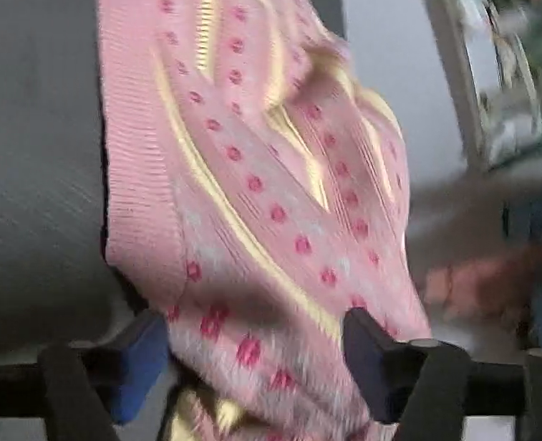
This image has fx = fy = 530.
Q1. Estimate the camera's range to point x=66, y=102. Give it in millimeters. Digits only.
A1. 163

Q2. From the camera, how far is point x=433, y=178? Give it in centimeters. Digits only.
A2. 125.5

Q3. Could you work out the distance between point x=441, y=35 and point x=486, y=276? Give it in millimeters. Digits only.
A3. 568

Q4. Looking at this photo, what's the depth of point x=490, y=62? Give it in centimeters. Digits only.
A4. 94.5

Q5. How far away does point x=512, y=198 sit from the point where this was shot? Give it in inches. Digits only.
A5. 51.3

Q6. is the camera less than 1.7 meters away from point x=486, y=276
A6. yes

